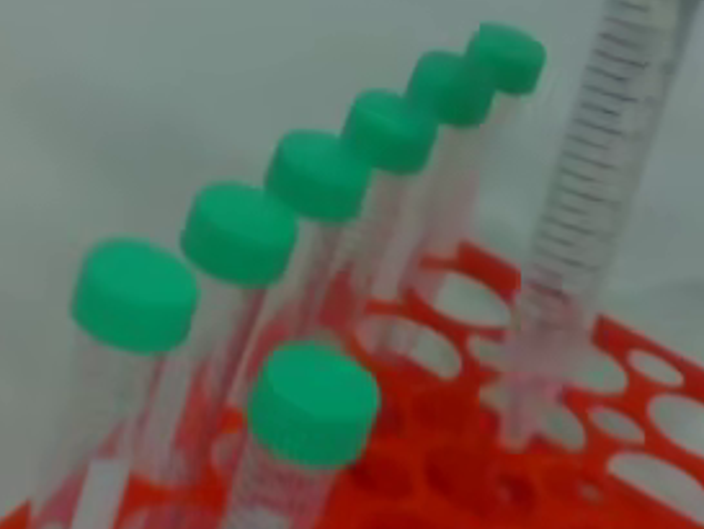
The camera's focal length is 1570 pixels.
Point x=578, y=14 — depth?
82.3 centimetres
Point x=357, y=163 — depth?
33.1 centimetres
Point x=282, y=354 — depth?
25.9 centimetres
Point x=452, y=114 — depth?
38.8 centimetres
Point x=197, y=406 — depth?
31.2 centimetres
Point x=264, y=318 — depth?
32.6 centimetres
